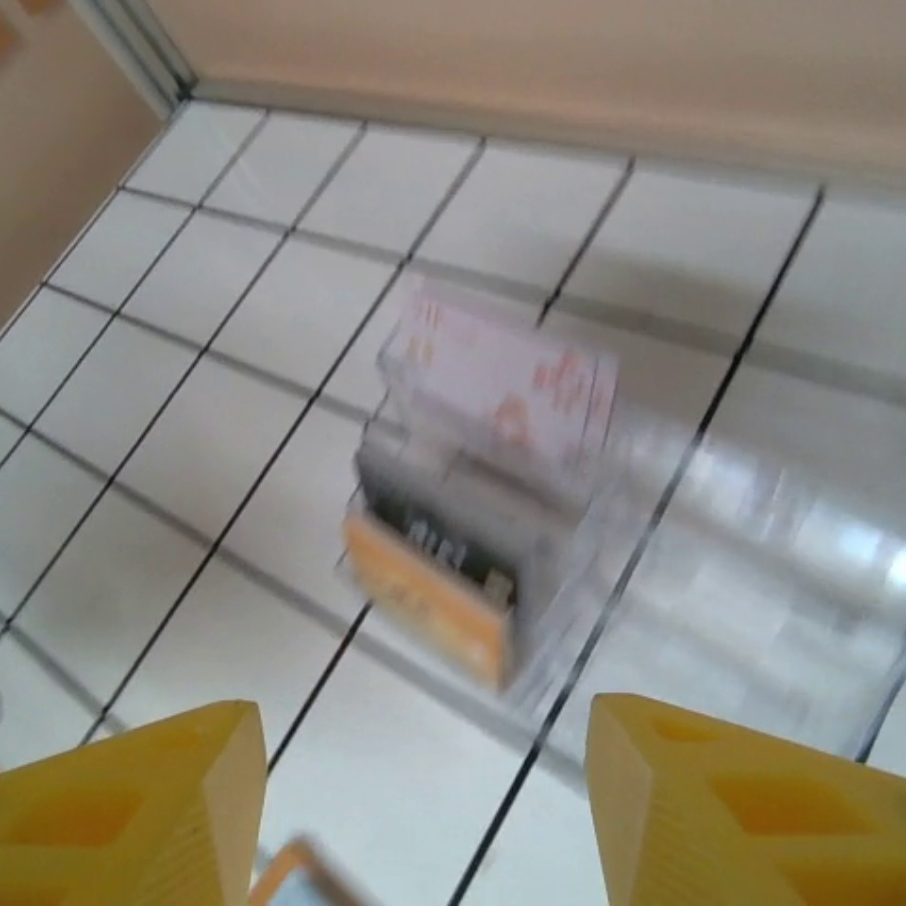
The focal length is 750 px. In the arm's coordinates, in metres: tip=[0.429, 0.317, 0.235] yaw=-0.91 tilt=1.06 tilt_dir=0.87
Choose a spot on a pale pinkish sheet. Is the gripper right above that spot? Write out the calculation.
Pale pinkish sheet: pixel (504, 380)
Spot straight below the gripper: (633, 854)
Offset right in the picture ≈ -0.009 m
Offset up in the picture ≈ 0.143 m
Picture right, in the arm's axes = (cos(yaw), sin(yaw)) = (cos(-0.91), sin(-0.91)) = (0.614, -0.790)
Picture up, in the arm's axes = (-sin(yaw), cos(yaw)) = (0.790, 0.614)
Move = offset right × picture right + offset up × picture up = -0.009 × (0.614, -0.790) + 0.143 × (0.790, 0.614) = (0.107, 0.095) m
Target = tip + move = (0.429, 0.317) + (0.107, 0.095) = (0.536, 0.412) m
Length of the move = √(0.107² + 0.095²) = 0.143 m
Lined up (within 0.02 m)? 0.143 ≥ 0.02, so no
